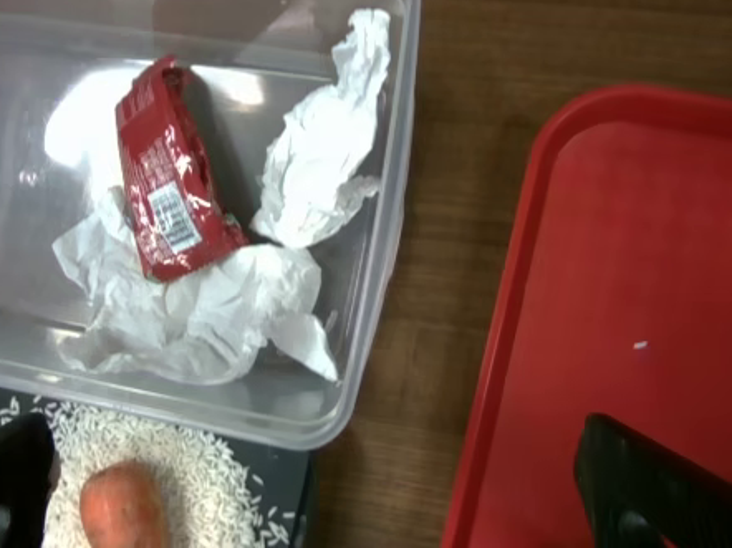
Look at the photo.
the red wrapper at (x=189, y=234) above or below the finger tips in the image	above
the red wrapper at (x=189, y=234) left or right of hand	left
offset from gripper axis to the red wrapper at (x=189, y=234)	6.3 centimeters left, 3.6 centimeters down
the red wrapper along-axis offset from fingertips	16.9 centimeters
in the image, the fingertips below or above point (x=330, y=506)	above
